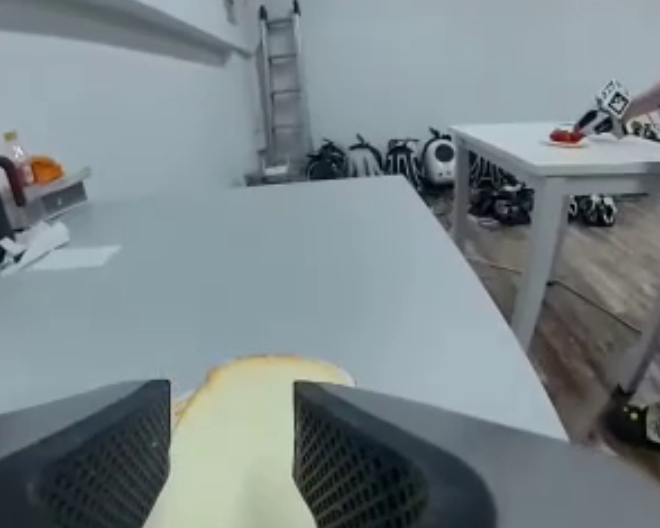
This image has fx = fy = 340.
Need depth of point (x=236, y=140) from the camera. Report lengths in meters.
about 2.568 m
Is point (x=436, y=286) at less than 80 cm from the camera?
yes
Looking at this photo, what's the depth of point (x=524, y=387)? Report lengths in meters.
about 0.245 m
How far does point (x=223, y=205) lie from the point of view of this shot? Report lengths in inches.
about 25.7 in
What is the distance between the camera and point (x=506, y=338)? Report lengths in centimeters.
about 29.1 cm
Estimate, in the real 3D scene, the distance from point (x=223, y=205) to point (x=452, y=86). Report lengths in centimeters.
about 320.6 cm
